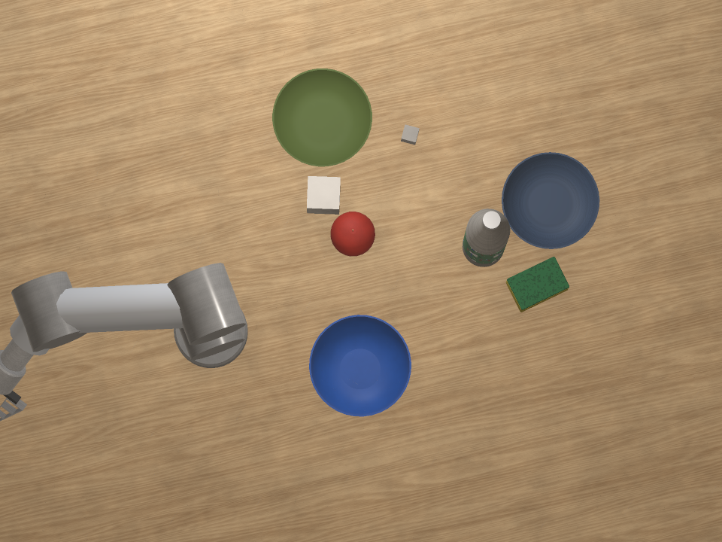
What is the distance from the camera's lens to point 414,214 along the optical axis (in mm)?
5272

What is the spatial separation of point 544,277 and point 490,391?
224 mm

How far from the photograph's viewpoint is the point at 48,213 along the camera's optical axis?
17.285 ft

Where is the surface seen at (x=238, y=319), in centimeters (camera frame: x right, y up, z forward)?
(-20.3, -8.0, 485.2)

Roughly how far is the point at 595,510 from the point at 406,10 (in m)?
0.967

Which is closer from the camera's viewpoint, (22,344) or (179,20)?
(22,344)

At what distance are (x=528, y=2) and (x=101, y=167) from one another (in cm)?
83.1

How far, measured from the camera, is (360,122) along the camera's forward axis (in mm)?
5279

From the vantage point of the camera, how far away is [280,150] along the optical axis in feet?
17.346

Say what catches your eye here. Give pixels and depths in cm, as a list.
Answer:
- bowl (550, 200): 527.3 cm

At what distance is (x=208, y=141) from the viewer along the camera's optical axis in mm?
5288

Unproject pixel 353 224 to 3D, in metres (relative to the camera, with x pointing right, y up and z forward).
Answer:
(-0.013, 0.082, 5.195)

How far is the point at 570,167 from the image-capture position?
17.269 ft

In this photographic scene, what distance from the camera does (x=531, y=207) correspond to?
5.271m

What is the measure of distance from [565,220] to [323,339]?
0.489 meters

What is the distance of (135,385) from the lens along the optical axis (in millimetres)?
5226
